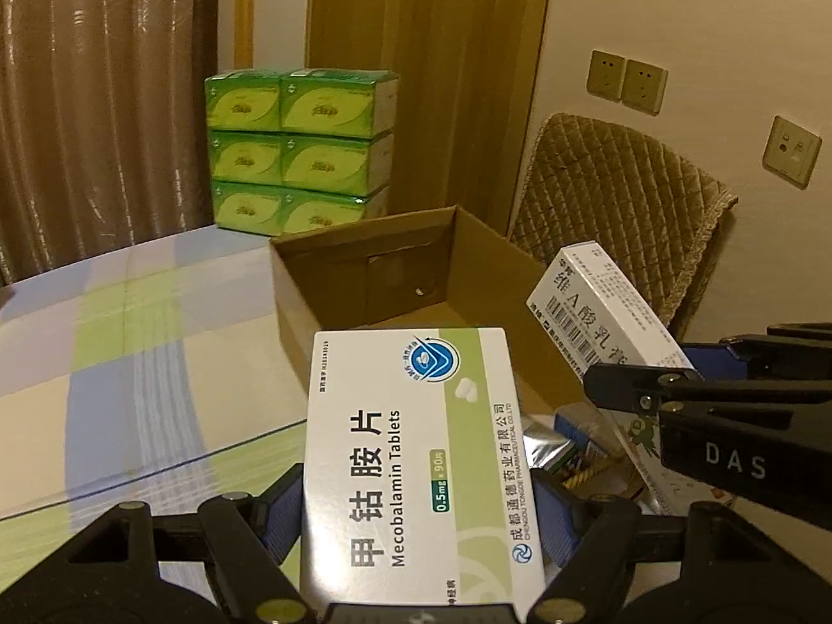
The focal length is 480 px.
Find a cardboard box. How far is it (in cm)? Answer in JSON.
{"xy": [418, 490], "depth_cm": 13.4}
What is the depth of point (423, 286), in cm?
53.5
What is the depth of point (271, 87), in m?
0.524
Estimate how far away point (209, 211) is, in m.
1.428
